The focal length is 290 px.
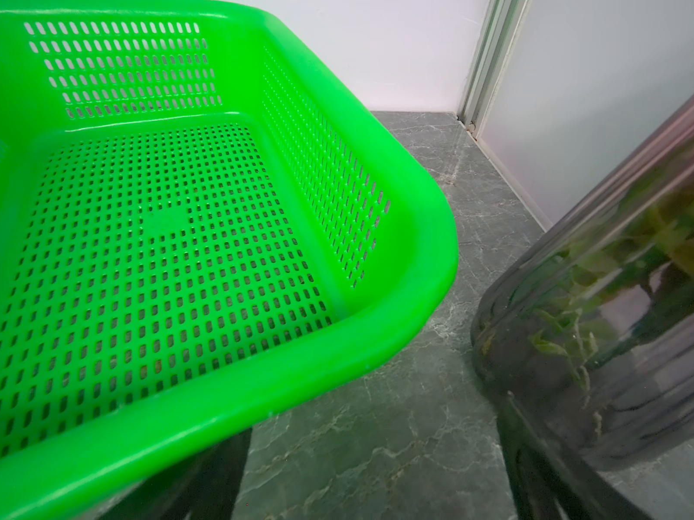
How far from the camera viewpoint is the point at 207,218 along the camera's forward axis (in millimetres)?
230

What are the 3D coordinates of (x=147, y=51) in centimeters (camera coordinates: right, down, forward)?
(-17.7, -17.4, 27.3)

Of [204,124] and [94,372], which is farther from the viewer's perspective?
[204,124]

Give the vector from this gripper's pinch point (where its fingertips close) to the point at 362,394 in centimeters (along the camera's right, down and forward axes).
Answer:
(0.0, 2.3, 7.1)

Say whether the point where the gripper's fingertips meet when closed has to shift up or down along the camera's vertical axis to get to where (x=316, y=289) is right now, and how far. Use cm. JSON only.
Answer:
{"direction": "up", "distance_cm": 3.1}

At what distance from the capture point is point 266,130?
0.298 meters

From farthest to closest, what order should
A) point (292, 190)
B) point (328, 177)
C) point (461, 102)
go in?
point (461, 102) → point (292, 190) → point (328, 177)

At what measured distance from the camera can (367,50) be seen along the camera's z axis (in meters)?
0.371

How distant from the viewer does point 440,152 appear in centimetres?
34.3

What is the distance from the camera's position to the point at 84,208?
0.756 feet

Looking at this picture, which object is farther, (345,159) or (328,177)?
(328,177)

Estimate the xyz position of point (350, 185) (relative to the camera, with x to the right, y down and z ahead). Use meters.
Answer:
(0.002, -0.037, 0.154)

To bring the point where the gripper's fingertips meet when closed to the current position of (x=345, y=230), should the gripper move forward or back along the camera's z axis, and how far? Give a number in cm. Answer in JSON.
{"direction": "forward", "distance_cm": 7.2}

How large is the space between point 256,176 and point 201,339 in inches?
5.66

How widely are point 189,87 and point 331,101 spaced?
211 mm

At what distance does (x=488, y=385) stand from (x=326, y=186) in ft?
0.491

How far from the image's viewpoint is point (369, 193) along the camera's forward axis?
0.453 ft

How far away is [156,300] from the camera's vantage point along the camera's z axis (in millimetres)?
185

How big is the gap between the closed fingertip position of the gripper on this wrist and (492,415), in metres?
0.104

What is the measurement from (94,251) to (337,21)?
334 mm

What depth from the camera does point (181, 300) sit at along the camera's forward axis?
0.186 m

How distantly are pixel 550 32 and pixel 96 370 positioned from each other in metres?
0.484

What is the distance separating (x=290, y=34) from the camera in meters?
0.241

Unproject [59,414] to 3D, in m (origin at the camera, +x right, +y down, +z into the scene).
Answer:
(-0.131, 0.066, 0.148)

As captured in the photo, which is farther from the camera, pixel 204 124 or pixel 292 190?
pixel 204 124

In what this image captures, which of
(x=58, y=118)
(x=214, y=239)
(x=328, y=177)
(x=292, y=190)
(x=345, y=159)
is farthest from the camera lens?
(x=58, y=118)

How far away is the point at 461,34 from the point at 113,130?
415 mm
